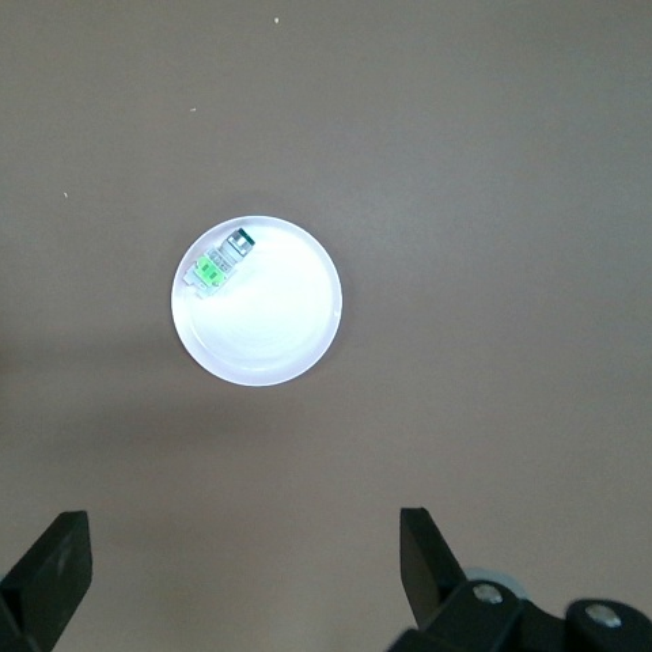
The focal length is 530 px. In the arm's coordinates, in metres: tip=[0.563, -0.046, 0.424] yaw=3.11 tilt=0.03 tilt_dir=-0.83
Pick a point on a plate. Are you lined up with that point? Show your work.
Plate: at (257, 333)
Where the gripper would land: (275, 345)
Gap right in the picture ~ -0.019 m
Gap up in the picture ~ 0.014 m
Picture right, in the arm's axes = (cos(yaw), sin(yaw)) = (cos(3.11), sin(3.11)) = (-1.000, 0.032)
Picture up, in the arm's axes = (-sin(yaw), cos(yaw)) = (-0.032, -1.000)
Move = gap right * picture right + gap up * picture up = -0.019 * (-1.000, 0.032) + 0.014 * (-0.032, -1.000) = (0.019, -0.015) m
Target = tip + move = (0.563, -0.046) + (0.019, -0.015) = (0.582, -0.061) m
Distance to move = sqrt(0.019**2 + (-0.015)**2) = 0.024 m
Lined up (within 0.02 m)? 0.024 >= 0.02, so no
